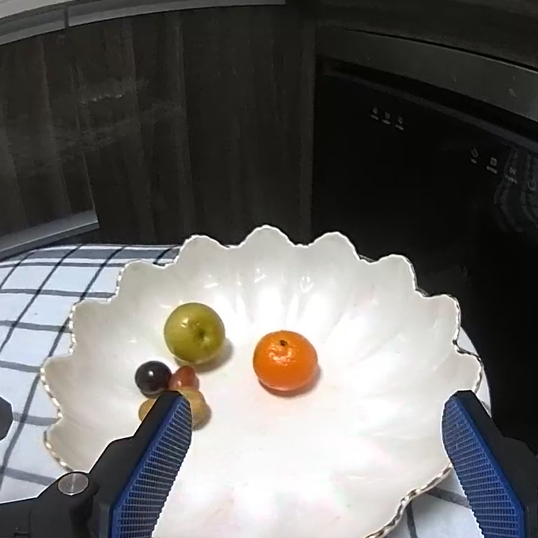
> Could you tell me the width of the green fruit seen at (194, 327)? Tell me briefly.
I'd put it at 0.05 metres.
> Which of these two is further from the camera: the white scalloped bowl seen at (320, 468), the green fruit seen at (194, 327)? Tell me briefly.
That's the green fruit.
